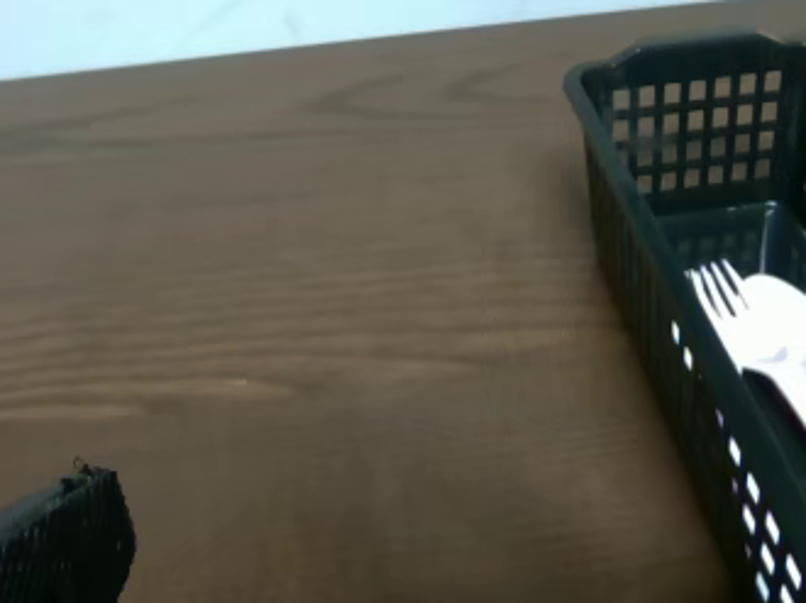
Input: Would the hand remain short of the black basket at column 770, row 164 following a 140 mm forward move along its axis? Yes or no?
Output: yes
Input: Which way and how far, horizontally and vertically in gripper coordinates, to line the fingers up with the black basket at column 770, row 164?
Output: right: 0.139 m, then down: 0.070 m
